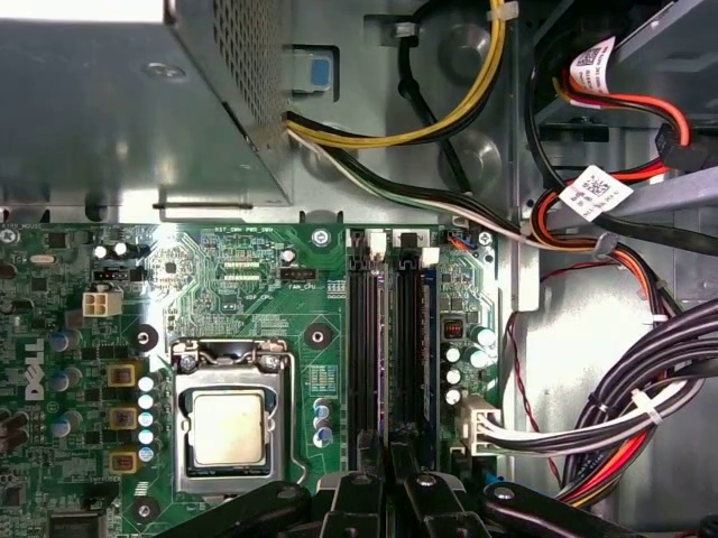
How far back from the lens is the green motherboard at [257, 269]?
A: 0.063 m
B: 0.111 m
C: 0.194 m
C

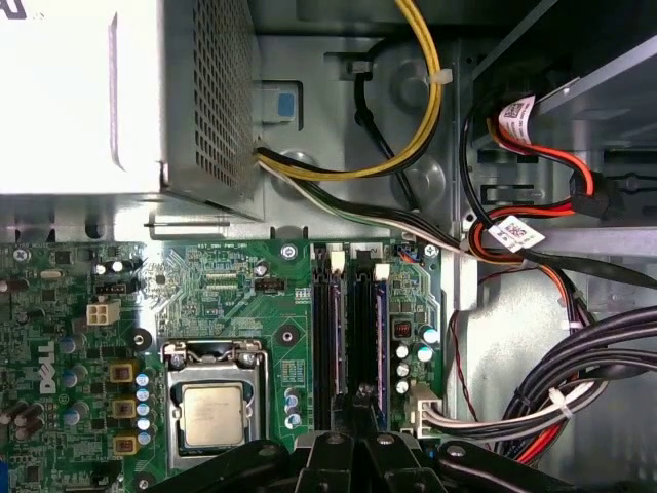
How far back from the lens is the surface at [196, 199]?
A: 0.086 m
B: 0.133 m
A

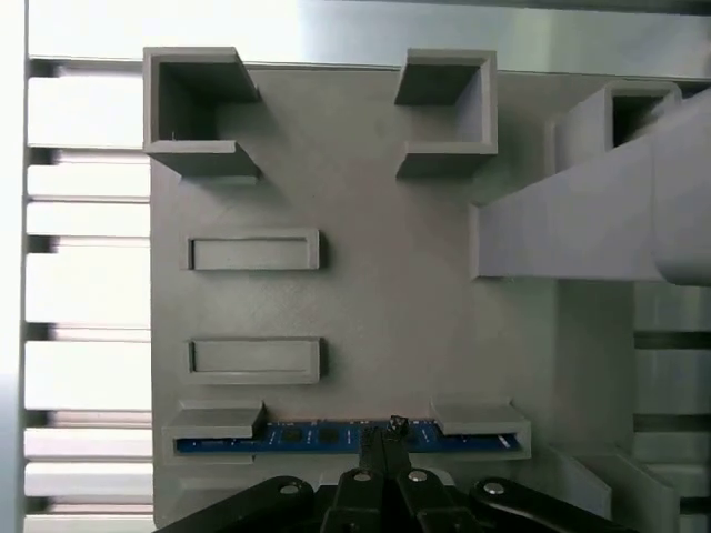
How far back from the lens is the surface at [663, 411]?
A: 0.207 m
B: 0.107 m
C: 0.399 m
A

